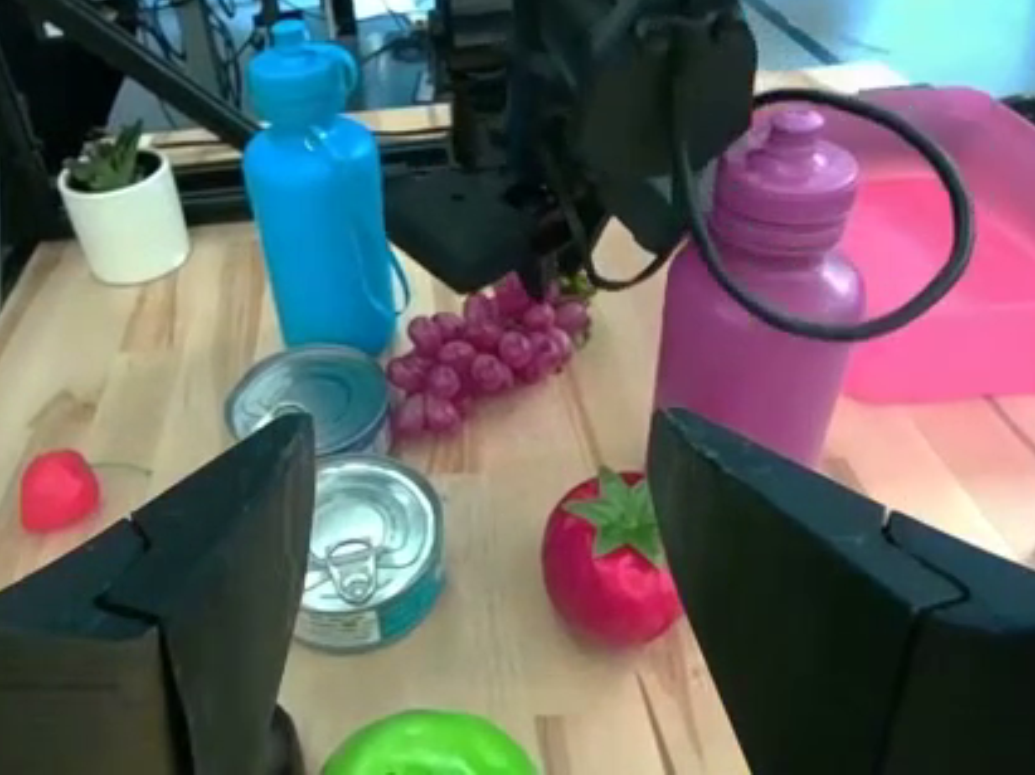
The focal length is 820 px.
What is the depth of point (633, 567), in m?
0.30
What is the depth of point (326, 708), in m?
0.33
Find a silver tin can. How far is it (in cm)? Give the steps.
Location: (316, 381)
Endpoints: (227, 401), (386, 401)
Apparent span = 386 - 227 = 159 px
Physical span ~ 8.3 cm
Distance = focal length * physical span / apparent span = 820 * 8.3 / 159 = 42.8 cm
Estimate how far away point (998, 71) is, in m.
2.77
